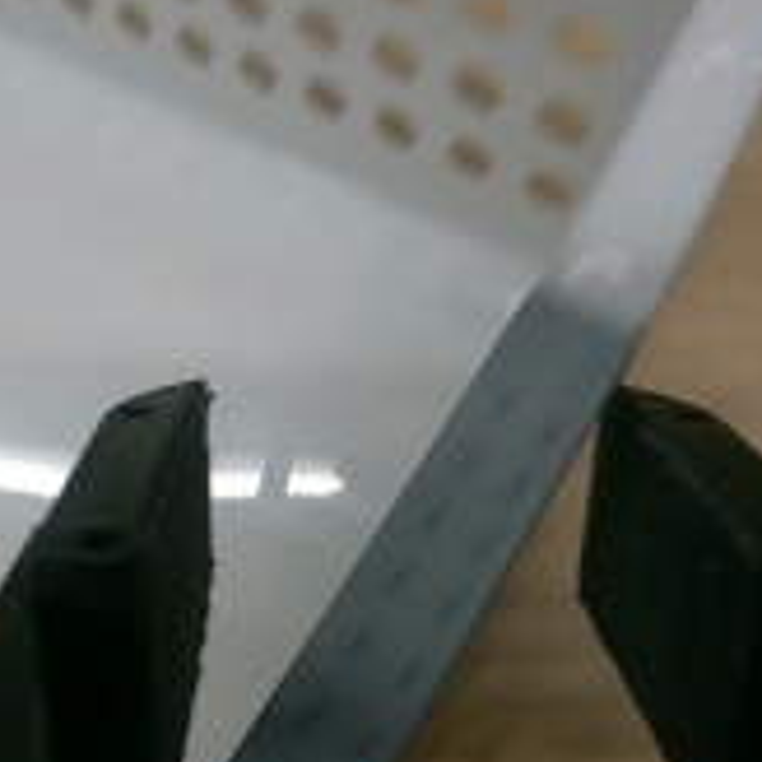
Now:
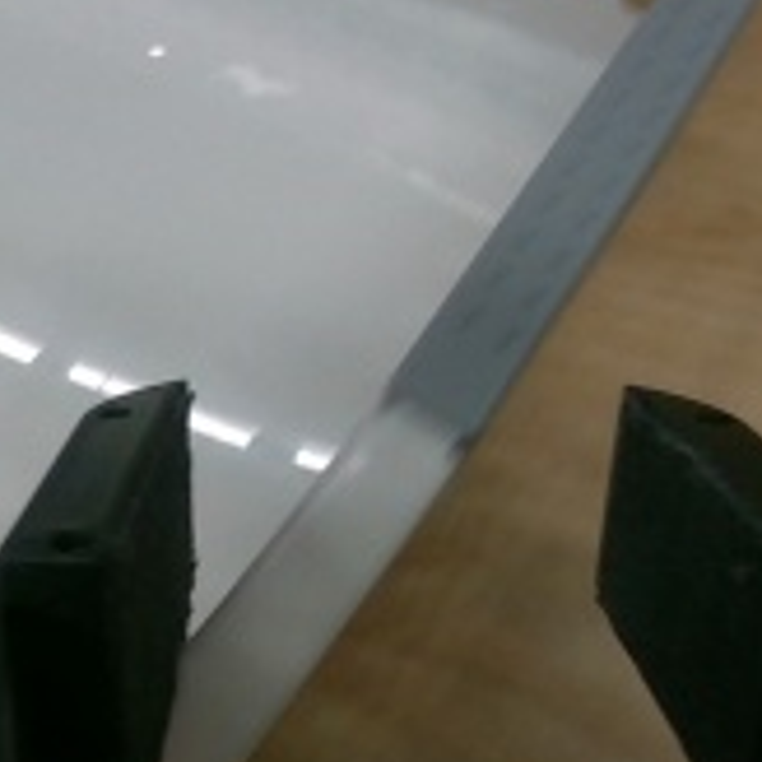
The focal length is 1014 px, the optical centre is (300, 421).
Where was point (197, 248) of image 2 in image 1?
out of view
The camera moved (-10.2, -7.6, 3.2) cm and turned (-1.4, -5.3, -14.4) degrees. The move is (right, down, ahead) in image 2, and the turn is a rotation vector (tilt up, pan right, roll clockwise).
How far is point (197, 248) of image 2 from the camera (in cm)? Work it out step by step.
In image 1: out of view, so can't triangulate
Estimated depth ≈ 21.3 cm
